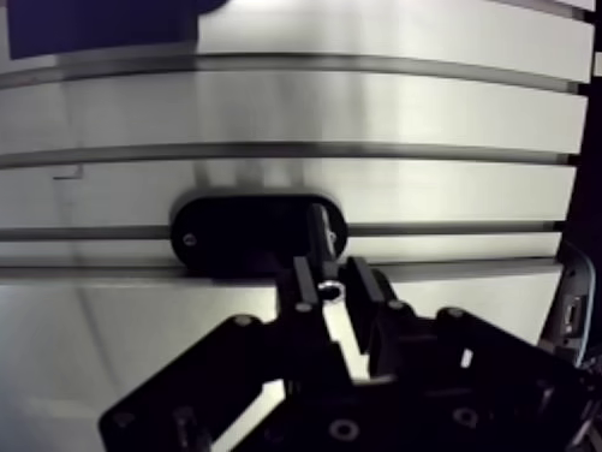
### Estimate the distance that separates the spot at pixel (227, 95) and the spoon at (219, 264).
This image doesn't seem to have a spoon in it.

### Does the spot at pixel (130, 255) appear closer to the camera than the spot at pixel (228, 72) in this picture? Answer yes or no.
No.

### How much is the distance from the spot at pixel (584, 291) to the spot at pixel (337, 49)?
About 10.3in apart.

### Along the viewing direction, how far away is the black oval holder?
The camera is 10.3in from the black oval holder.

